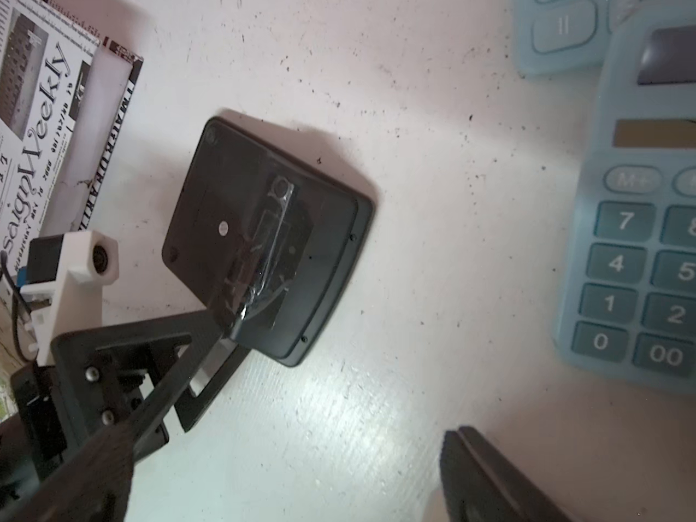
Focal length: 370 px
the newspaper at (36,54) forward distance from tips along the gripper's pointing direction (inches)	11.3
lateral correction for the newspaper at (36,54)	left
